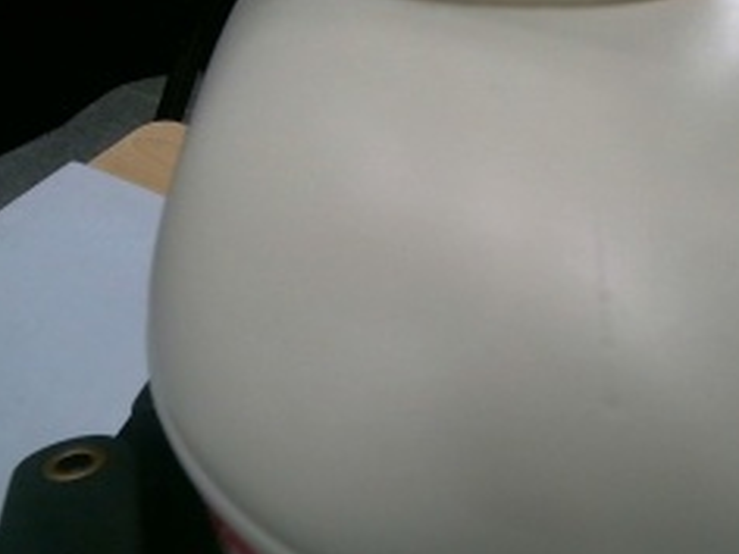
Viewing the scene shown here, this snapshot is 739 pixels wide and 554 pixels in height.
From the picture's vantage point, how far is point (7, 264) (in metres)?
0.413

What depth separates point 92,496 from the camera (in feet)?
0.234

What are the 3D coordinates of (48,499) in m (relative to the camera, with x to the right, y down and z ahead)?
(-0.033, 0.023, 0.071)

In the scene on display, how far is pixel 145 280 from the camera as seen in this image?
0.396 meters

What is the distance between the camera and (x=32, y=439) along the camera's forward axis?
0.326 meters

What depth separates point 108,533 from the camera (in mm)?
66

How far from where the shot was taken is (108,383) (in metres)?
0.347

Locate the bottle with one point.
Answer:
(546, 295)

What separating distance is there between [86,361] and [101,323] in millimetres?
25

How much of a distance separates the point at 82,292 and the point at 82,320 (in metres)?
0.022

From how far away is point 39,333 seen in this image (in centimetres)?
37.3

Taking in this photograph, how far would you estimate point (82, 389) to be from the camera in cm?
34.5

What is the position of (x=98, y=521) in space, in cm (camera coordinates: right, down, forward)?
(-2.7, 2.4, 6.8)
